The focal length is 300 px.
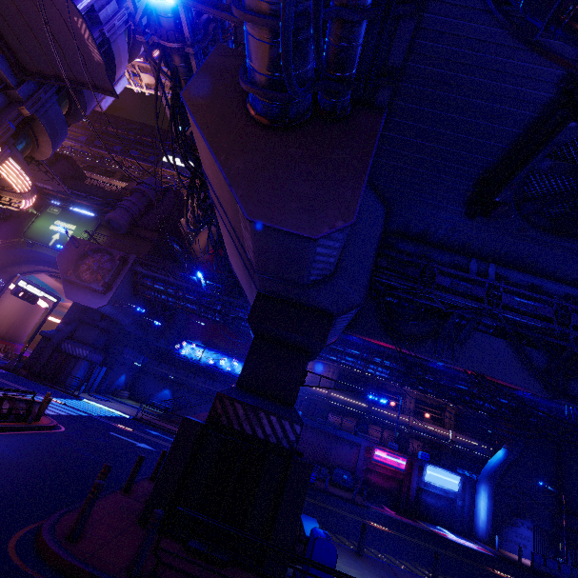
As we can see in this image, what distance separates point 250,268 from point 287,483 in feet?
21.6

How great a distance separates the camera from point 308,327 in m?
10.9

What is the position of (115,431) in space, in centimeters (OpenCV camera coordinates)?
(-1053, 867, 1842)

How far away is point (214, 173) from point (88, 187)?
4428 cm

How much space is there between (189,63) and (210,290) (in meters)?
20.4

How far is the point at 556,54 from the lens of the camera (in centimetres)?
531

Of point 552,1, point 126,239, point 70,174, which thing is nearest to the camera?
point 552,1

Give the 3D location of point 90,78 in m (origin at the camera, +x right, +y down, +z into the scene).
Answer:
(-7.68, -8.16, 11.64)

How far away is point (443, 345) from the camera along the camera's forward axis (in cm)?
1473

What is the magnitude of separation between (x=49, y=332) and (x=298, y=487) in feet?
111

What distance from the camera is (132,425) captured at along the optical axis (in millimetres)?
22661

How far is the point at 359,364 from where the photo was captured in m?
29.6

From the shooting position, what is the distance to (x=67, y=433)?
563 inches

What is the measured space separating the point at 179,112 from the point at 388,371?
2660 centimetres

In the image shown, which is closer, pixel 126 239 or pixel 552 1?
pixel 552 1

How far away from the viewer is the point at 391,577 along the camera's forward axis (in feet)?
35.2

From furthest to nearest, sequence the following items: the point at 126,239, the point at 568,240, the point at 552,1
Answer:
the point at 126,239 > the point at 568,240 > the point at 552,1

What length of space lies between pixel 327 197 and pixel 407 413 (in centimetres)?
3744

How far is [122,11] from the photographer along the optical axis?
15.5 m

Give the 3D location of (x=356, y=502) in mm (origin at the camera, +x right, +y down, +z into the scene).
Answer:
(5179, 16392, 23631)

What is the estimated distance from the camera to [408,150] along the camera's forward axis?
10.3 m

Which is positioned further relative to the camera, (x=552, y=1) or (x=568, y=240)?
(x=568, y=240)

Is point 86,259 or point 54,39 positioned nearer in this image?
point 54,39
